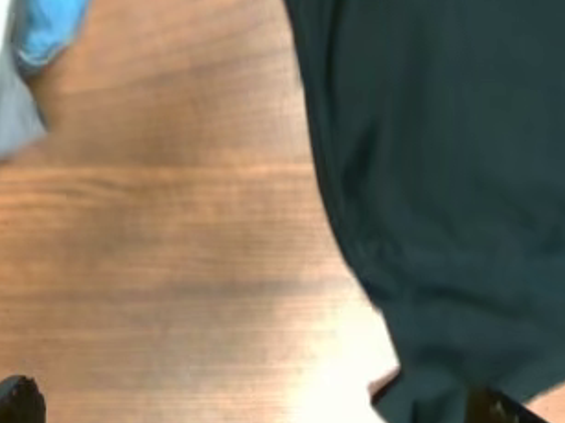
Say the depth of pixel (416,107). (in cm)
I'd estimate 31.6 centimeters.
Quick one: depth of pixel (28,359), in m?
Estimated at 0.347 meters.
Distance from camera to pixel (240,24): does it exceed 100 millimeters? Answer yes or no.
Yes
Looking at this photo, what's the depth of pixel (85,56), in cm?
It's roughly 31.1 centimeters from the lens.
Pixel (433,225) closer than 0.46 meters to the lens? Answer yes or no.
Yes
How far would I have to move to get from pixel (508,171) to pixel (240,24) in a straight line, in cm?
Looks like 16.2 centimeters.
